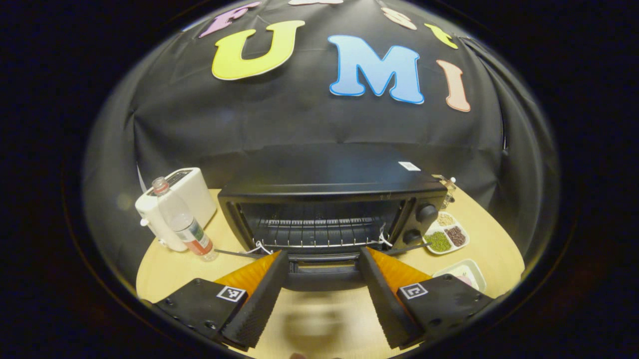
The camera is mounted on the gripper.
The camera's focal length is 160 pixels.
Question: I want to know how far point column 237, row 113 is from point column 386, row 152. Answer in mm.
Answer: 461 mm.

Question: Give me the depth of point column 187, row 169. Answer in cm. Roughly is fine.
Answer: 35 cm.

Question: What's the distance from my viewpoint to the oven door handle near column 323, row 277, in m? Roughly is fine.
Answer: 0.13 m.

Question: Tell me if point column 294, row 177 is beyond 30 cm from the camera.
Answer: No.

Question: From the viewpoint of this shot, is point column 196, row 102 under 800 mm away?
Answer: Yes.

